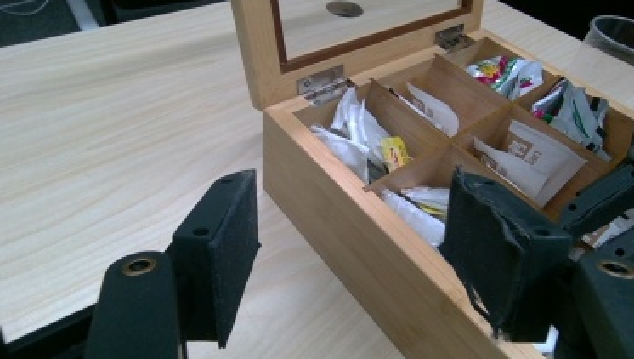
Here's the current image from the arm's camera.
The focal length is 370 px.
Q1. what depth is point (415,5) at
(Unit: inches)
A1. Around 11.1 inches.

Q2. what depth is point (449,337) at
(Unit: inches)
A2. Around 6.4 inches.

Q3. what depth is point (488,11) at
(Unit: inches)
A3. Around 20.8 inches.

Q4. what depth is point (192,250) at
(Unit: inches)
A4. Around 2.7 inches.

